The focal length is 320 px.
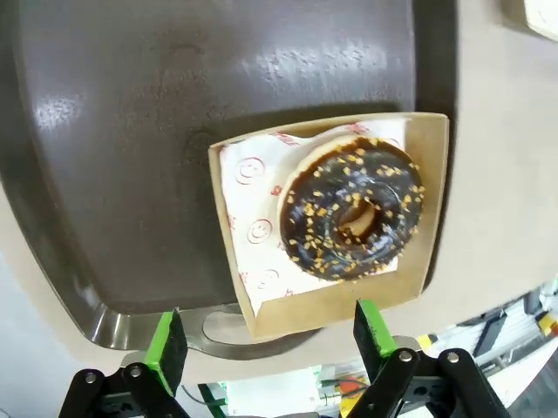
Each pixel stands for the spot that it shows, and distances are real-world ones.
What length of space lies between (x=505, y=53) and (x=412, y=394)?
0.783 ft

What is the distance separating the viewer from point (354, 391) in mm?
539

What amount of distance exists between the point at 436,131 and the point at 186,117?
144 millimetres

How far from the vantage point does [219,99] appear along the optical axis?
0.550 feet

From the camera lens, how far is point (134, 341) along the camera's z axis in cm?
22.8

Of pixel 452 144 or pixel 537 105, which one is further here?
pixel 537 105

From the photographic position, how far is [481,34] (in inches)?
6.51

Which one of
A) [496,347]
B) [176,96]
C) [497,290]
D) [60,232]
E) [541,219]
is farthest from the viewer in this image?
[496,347]

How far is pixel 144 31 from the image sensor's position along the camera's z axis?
14.3cm

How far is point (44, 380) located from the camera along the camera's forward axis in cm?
28.1

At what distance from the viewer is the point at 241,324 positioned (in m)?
0.25

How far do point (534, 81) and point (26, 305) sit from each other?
49.8cm

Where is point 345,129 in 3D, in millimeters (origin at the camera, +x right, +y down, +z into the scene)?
(36, -44, 160)

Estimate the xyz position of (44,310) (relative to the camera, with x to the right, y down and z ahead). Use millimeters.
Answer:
(-218, 91, 227)

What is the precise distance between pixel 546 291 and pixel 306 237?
0.79 meters

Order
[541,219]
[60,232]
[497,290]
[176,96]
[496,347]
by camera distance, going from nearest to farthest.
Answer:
[176,96], [60,232], [541,219], [497,290], [496,347]

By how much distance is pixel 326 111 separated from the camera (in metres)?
0.18

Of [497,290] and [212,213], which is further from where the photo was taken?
[497,290]

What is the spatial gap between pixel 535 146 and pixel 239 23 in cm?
27.0

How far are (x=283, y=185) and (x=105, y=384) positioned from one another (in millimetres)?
125

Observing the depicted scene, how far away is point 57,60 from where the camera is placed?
0.456 ft

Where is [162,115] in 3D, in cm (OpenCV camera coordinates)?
(-6.6, -5.6, 16.7)
